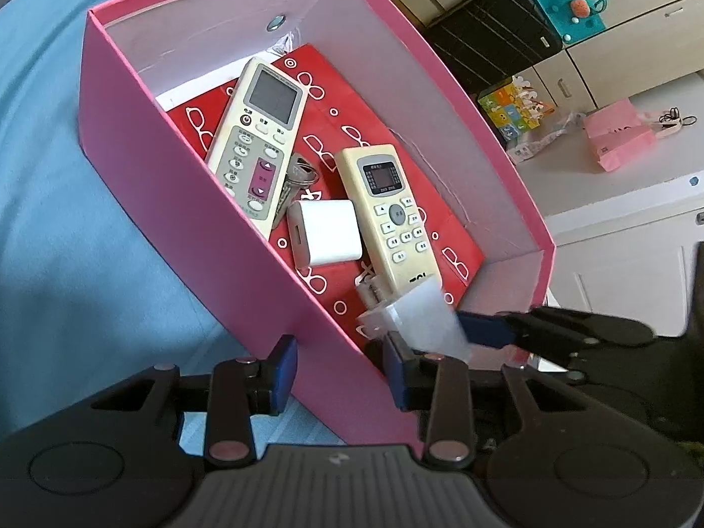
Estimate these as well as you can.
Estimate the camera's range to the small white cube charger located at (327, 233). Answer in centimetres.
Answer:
23.1 centimetres.
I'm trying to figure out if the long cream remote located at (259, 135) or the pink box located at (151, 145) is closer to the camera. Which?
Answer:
It's the pink box.
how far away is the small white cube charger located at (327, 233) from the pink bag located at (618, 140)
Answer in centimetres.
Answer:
Just about 140.2 centimetres.
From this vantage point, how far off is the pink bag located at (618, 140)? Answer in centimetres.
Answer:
It's roughly 106.0 centimetres from the lens.
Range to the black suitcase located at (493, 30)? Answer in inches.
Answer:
Roughly 44.5 inches.
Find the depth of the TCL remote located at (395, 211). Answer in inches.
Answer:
9.9 inches from the camera.
